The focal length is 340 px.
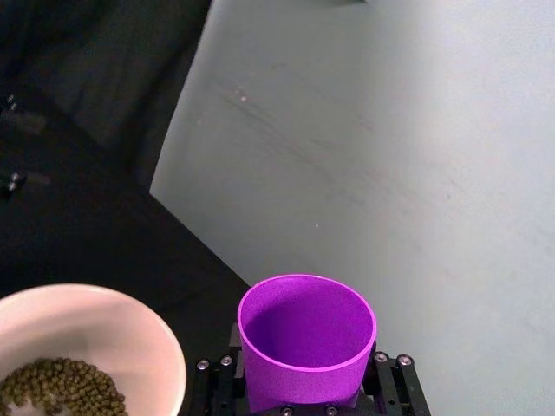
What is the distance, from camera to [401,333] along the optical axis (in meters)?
0.70

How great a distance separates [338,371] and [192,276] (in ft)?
1.22

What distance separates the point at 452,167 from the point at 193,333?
535 millimetres

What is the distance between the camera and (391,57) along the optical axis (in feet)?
2.17

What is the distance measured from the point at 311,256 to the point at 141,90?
55.5cm

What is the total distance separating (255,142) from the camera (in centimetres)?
81.0

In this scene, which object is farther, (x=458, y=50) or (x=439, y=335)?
(x=439, y=335)

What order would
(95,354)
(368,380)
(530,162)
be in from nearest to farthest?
(368,380), (95,354), (530,162)

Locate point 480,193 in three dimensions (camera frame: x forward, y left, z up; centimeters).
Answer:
(61.5, -37.0, 2.7)

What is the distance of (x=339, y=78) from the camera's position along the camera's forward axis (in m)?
0.71

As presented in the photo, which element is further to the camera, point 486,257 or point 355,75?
point 355,75

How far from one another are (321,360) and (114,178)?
51.5 centimetres

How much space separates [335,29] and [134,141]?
20.53 inches

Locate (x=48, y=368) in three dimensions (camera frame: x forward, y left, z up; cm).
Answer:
(25.3, 17.1, -12.0)

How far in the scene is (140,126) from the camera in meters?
0.81

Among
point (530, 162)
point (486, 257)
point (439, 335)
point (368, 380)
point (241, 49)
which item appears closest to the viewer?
point (368, 380)

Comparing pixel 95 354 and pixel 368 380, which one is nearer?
pixel 368 380

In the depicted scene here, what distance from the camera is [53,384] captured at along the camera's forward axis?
0.813 feet

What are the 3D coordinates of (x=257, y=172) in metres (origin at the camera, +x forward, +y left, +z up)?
(0.815, 0.047, 0.087)

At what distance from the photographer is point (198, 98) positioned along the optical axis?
87.2cm

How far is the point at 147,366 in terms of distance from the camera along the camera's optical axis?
265mm

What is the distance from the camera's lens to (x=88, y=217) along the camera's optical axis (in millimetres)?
456

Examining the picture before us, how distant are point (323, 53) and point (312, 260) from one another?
1.478 ft
